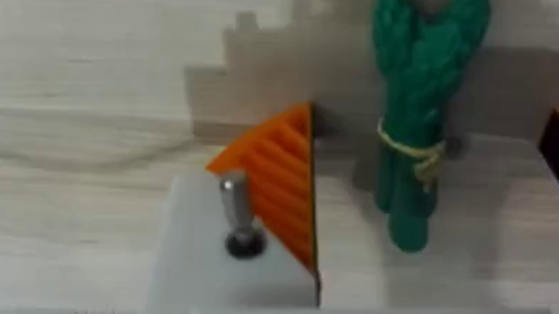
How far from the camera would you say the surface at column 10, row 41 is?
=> about 7 in
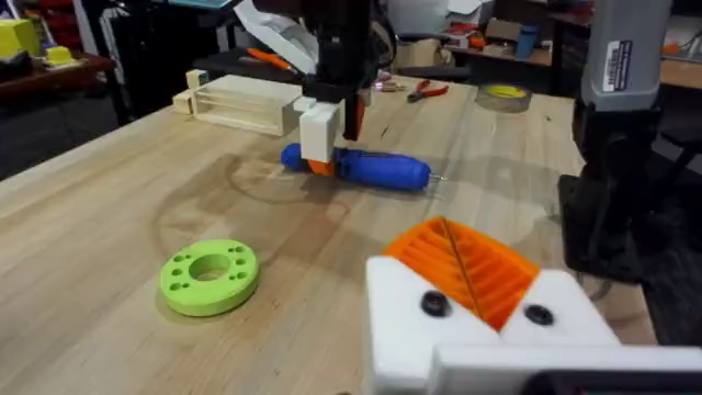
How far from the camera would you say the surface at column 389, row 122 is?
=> about 29 in
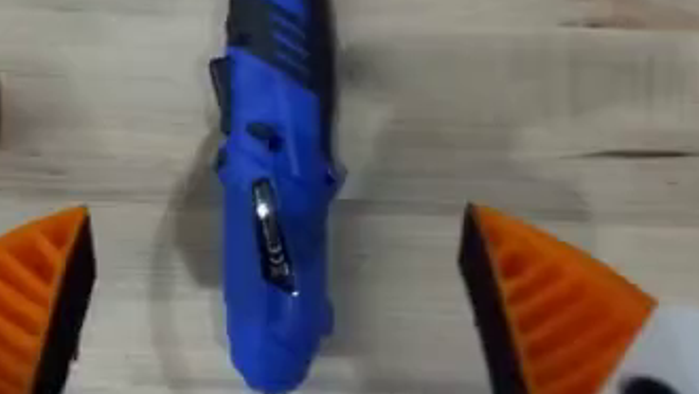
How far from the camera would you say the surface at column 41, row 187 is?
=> about 14 in
